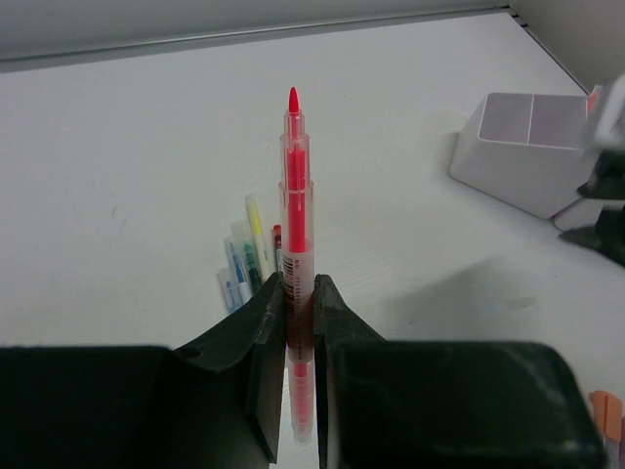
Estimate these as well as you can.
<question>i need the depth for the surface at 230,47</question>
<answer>20.5 in</answer>
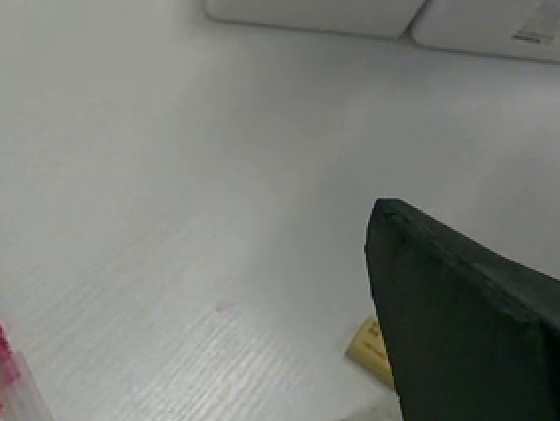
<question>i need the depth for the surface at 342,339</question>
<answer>16.9 in</answer>
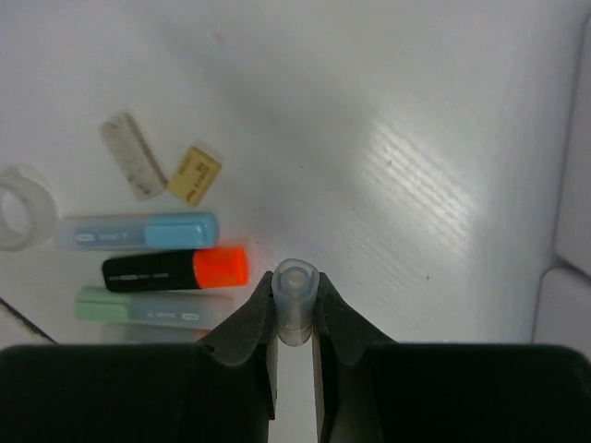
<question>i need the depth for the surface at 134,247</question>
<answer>9.5 in</answer>
